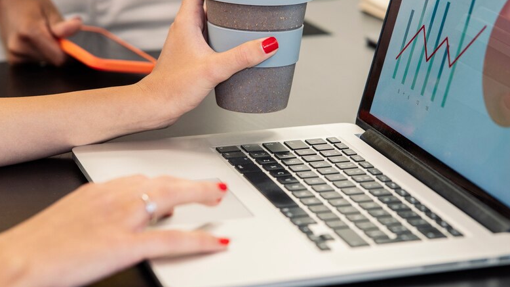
What's farther from the viewpoint: the laptop keyboard seen at (334, 192) or the orange phone case seen at (109, 62)? Tell me briefly.

Probably the orange phone case.

Is point (214, 192) or the smartphone seen at (106, 52) the nearer one? Answer in a sentence.

Point (214, 192) is nearer the lens.

i need the depth for point (3, 208)
A rough figure will do. Tell me briefly.

Somewhere near 37 in.

What's the straight distance from the smartphone seen at (106, 52) over to the laptop keyboard seen at (334, 192)? A rough figure will do. Tell me briefly.

Approximately 20 in.

How far is the orange phone case seen at (109, 62) located from point (3, 208)? A rough figure will do. Tell me briefly.

About 13 in apart.

Is the reusable coffee cup seen at (256, 17) more than 20 in from where the picture was taken? True or false?

True

please estimate depth for point (429, 17)
A rough figure will do. Tell me briefly.

39 in from the camera.

